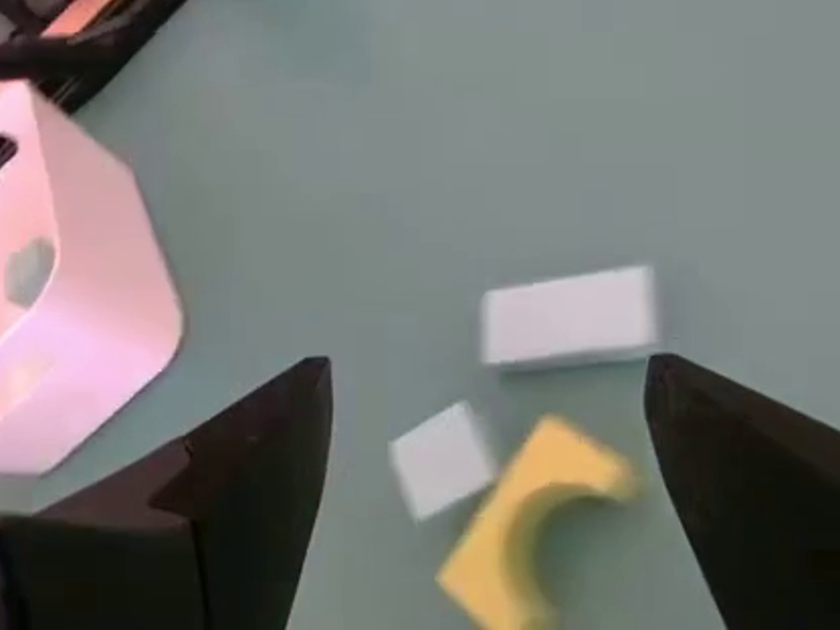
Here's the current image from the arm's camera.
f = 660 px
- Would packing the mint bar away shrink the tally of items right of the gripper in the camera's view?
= yes
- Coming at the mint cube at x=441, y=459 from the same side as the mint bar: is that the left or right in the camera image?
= right
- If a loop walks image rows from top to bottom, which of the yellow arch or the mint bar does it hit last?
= the yellow arch
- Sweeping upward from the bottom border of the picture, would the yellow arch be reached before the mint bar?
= yes
